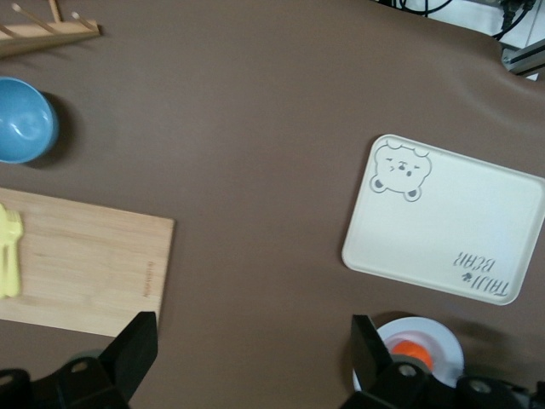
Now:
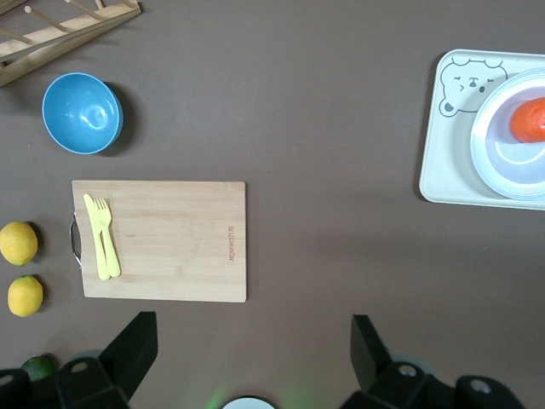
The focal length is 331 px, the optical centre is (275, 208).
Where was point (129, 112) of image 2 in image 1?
[66, 128]
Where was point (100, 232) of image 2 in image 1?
[6, 245]
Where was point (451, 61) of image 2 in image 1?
[386, 143]
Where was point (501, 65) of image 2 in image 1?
[427, 156]
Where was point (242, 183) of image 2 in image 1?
[171, 220]
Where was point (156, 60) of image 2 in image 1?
[106, 83]
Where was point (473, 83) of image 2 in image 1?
[402, 167]
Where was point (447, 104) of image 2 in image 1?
[377, 181]
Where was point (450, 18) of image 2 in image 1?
[389, 106]
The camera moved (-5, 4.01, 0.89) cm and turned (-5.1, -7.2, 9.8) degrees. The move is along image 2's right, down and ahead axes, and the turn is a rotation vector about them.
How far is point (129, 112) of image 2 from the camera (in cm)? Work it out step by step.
Same point in image 1: (66, 128)
Lens distortion: small
With the camera's turn undone = (66, 128) rotated by (5.1, 7.2, -9.8) degrees = (104, 135)
Shift in x = 104 − 129 = -25 px
Pixels from centre = 104 − 275 = -171 px
Depth = (focal length × move right − pixels from centre × move ahead) ÷ shift = (331 × (-5) − (-171) × 0.89) ÷ (-25) = (-1655 − (-152.19)) ÷ (-25) = -1502.81 ÷ (-25) = 60.1 cm
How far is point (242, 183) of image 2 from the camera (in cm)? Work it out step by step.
Same point in image 1: (171, 220)
Lens distortion: small
With the camera's turn undone = (171, 220) rotated by (5.1, 7.2, -9.8) degrees = (216, 204)
Shift in x = 216 − 242 = -26 px
Pixels from centre = 216 − 275 = -59 px
Depth = (focal length × move right − pixels from centre × move ahead) ÷ shift = (331 × (-5) − (-59) × 0.89) ÷ (-26) = (-1655 − (-52.51)) ÷ (-26) = -1602.49 ÷ (-26) = 61.6 cm
